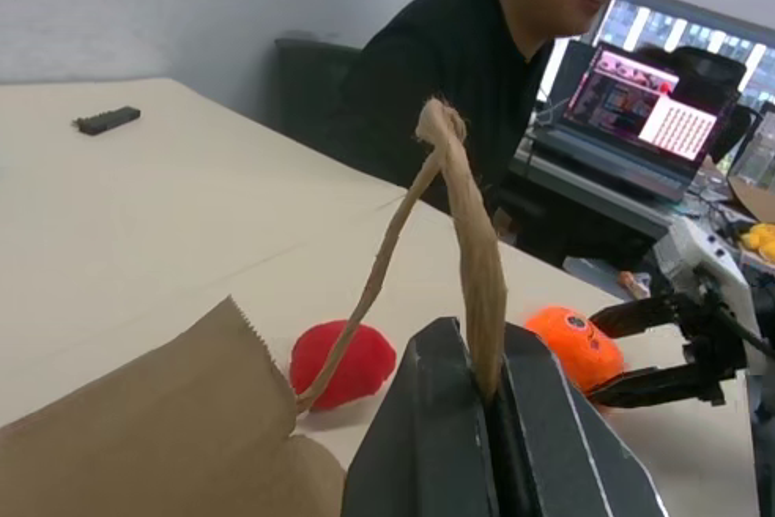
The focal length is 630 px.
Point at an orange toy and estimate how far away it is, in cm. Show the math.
Location: (591, 358)
Opposite edges: (548, 307), (608, 381)
Apparent size = √((608 - 548)² + (381 - 307)²) = 95 px
True size ≈ 6.9 cm
Distance from the camera = focal length × true size / apparent size = 630 × 6.9 / 95 = 45.8 cm
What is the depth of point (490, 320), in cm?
7.4
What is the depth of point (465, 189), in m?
0.08
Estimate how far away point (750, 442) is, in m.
0.49
